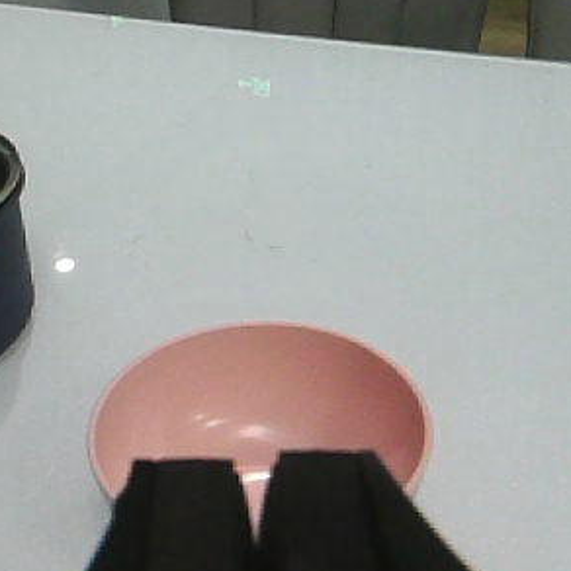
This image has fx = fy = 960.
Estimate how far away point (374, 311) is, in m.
0.543
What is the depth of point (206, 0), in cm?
143.1
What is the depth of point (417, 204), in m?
0.653
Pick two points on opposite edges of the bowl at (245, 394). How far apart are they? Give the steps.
Actual size ~ 13.2 cm
Edges: (92, 421), (429, 421)
Size in the image = 429 - 92 = 337 px
